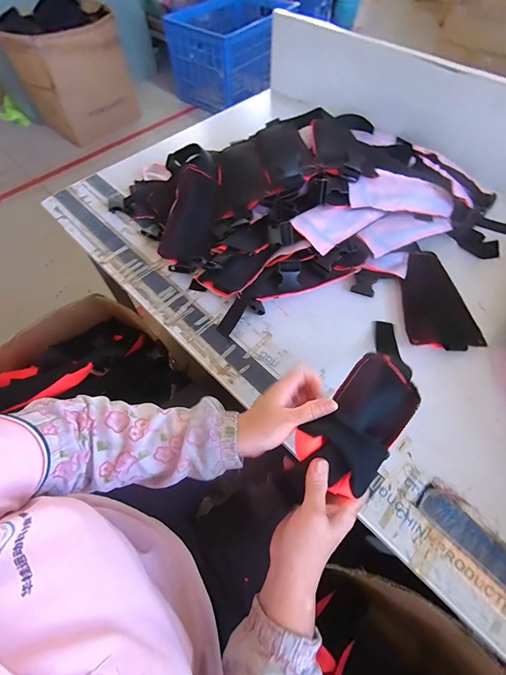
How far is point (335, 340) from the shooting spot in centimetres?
58.7

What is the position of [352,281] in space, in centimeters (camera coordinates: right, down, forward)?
(20.3, -11.5, 63.4)

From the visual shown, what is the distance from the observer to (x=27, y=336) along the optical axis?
33.28 inches

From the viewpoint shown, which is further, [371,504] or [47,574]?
[371,504]

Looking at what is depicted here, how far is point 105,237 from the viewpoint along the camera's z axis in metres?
0.723

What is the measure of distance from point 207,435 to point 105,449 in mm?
113

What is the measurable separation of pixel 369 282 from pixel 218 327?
1.047 ft

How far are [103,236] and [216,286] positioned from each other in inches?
12.96

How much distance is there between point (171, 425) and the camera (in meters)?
0.353

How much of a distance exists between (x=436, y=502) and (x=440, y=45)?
2595 millimetres

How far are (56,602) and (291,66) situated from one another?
4.215 ft

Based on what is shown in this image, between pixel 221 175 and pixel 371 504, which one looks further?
pixel 221 175

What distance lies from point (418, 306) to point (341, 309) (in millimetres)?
147

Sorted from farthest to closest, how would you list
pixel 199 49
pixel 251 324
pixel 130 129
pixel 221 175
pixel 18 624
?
1. pixel 130 129
2. pixel 199 49
3. pixel 221 175
4. pixel 251 324
5. pixel 18 624

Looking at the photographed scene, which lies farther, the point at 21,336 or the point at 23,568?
the point at 21,336

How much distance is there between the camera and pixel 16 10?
68.12 inches

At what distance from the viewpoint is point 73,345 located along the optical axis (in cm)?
96.2

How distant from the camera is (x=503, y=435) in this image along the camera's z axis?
18.59 inches

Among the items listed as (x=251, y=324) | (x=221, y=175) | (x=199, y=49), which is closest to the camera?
(x=251, y=324)

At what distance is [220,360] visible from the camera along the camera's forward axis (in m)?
0.571

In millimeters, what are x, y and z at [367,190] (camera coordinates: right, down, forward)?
(240, -310, 651)

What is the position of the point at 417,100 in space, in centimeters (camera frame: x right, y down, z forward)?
(42.9, -62.0, 81.0)

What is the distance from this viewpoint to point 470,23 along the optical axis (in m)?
1.743
